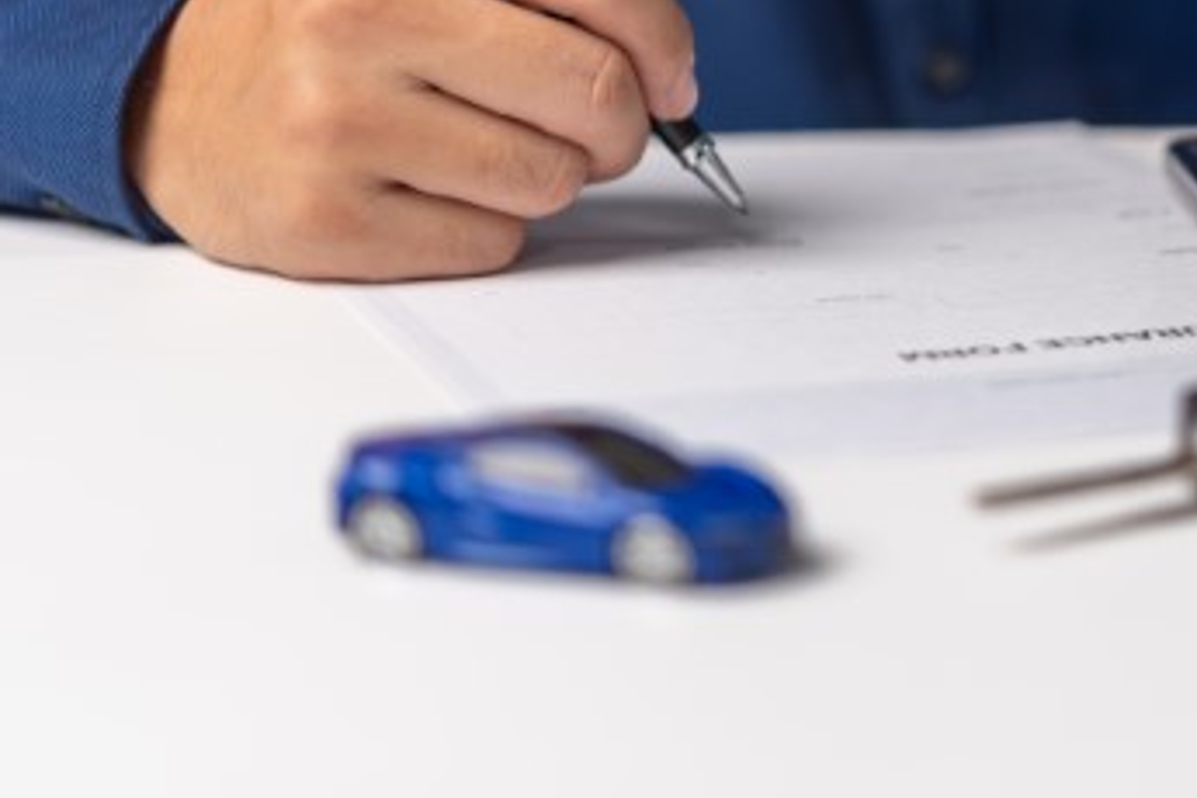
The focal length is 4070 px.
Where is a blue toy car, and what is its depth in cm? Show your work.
Position in the image: (560, 504)
Endpoints: (341, 484), (789, 525)
Span in the image = √((789 - 341)² + (525 - 484)²) = 450 px
True span ≈ 6.3 cm
Distance = focal length × true span / span in the image = 4070 × 6.3 / 450 = 57.0 cm
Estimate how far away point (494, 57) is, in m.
0.75
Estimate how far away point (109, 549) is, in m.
0.60
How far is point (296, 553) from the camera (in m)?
0.59
